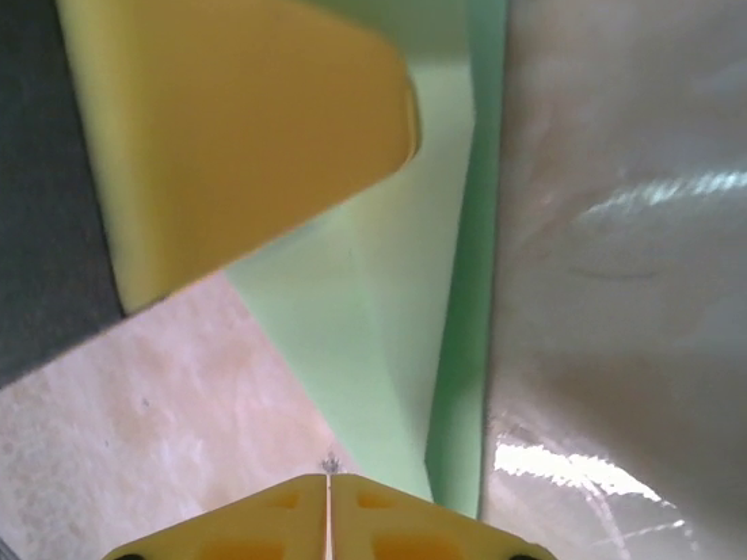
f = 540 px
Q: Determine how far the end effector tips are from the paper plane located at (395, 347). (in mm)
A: 40 mm
